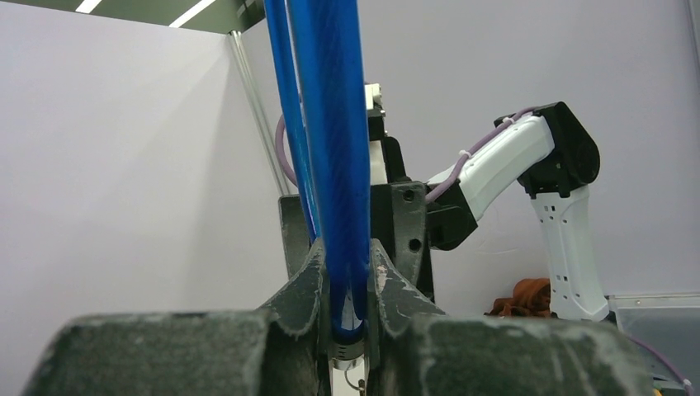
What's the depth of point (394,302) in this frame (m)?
It's roughly 0.081 m from the lens.
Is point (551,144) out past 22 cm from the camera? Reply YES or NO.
YES
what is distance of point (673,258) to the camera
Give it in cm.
Close to 71.5 cm.
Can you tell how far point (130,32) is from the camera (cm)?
Its depth is about 83.8 cm.
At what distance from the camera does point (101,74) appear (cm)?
76.7 cm, roughly.
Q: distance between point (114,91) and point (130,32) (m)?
It's about 0.165 m.
